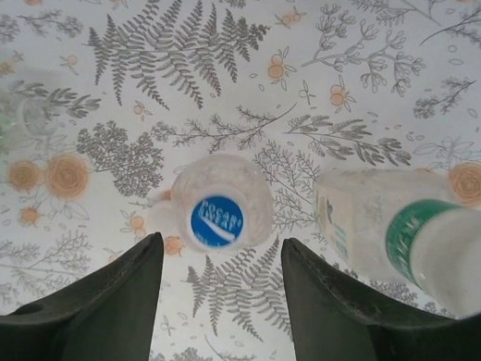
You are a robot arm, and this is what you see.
Q: In a photo editor, should I drag the blue cap @ (216,221) right or left to bring it horizontally closer to the blurred bottle @ (390,235)?
A: right
Q: Were this image turned on its side clockwise, would the blurred bottle @ (390,235) be shown below or above the blue cap @ (216,221)?
A: below
